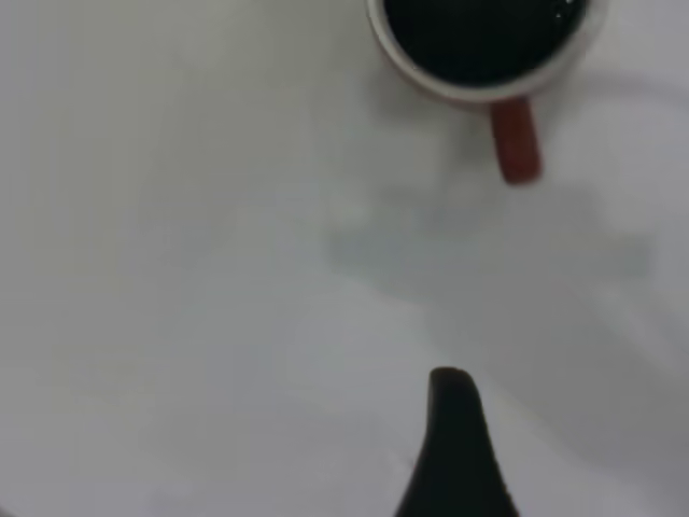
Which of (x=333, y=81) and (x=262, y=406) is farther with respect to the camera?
(x=262, y=406)

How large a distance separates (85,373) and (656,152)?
0.366 m

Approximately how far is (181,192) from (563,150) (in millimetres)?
214

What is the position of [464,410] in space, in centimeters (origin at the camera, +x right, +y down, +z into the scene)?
(1.8, 2.4, 10.8)

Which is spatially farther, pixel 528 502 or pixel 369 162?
pixel 528 502

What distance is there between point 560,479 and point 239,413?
0.647ft

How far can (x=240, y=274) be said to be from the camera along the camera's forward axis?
39.3 centimetres

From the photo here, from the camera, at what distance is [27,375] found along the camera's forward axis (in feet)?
1.477

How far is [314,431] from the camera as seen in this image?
1.349 feet

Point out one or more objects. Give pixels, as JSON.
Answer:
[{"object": "red cup", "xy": [430, 79]}]

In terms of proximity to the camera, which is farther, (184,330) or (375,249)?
(184,330)

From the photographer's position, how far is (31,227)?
1.370 feet

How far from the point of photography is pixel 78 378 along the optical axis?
1.447ft

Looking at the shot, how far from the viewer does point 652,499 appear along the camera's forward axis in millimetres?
374

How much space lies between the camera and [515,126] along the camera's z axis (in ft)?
0.965

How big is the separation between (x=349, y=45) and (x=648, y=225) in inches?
7.00

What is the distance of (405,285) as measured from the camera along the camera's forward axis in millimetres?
372

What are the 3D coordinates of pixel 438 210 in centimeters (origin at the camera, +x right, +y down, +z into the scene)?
(4.7, -3.0, 35.6)
